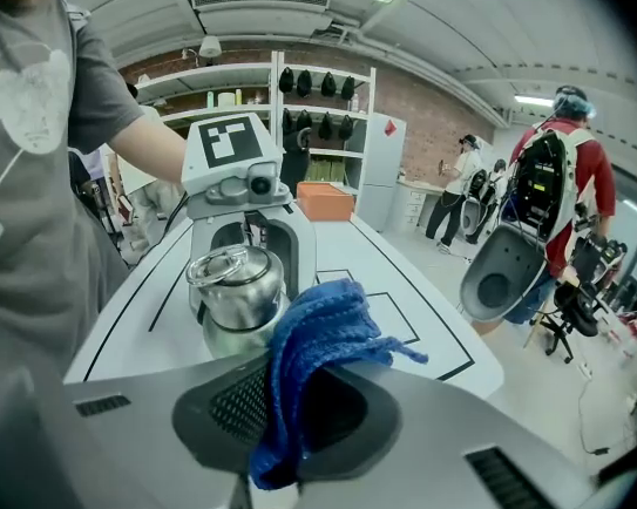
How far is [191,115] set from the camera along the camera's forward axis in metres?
1.20

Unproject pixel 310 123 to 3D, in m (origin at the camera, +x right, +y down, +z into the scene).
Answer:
(-0.049, -1.271, 1.511)

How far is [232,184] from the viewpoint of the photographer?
0.488 ft

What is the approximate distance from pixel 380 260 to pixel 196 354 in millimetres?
368

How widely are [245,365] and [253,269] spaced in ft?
0.16

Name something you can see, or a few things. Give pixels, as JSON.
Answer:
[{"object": "person", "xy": [589, 170]}, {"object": "blue cloth", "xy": [314, 345]}]

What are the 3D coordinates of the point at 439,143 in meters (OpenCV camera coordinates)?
(2.281, -2.041, 2.728)

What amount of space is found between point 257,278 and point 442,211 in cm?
292.0

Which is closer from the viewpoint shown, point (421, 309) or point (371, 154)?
point (421, 309)

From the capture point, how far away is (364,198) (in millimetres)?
2233

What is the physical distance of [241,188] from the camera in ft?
0.49

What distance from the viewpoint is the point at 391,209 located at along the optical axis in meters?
2.74

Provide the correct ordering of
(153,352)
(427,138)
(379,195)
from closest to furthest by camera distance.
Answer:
(153,352), (379,195), (427,138)

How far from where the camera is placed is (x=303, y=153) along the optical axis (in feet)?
3.25

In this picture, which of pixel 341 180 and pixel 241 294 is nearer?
pixel 241 294

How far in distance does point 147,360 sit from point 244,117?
0.30 meters

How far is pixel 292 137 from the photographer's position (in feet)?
3.39

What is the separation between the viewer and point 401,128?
1.88 metres
